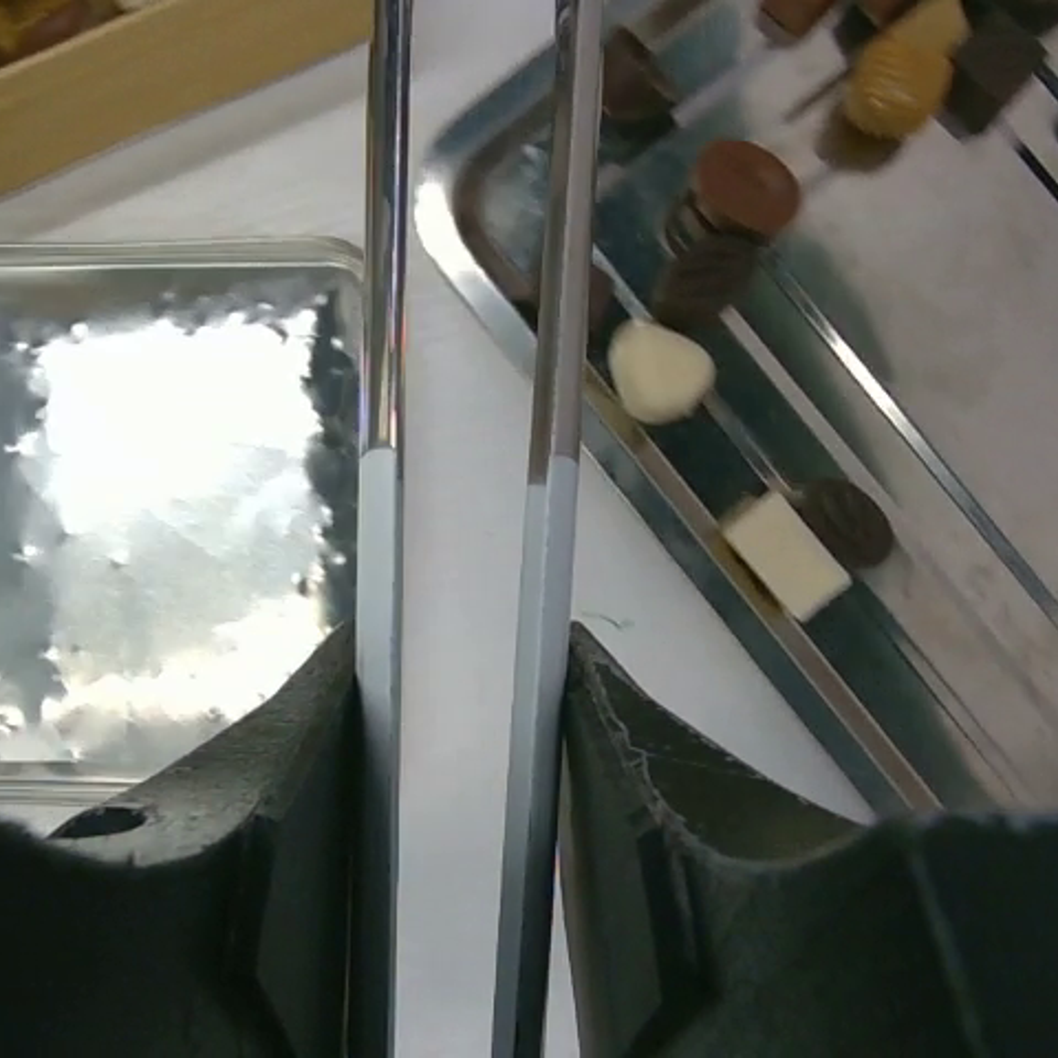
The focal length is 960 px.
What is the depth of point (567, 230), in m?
0.12
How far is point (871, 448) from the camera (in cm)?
30.6
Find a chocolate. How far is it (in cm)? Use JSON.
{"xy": [999, 56], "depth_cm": 29.1}
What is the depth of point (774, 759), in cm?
30.7
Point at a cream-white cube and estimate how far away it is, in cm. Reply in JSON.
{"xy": [770, 538], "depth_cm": 29.3}
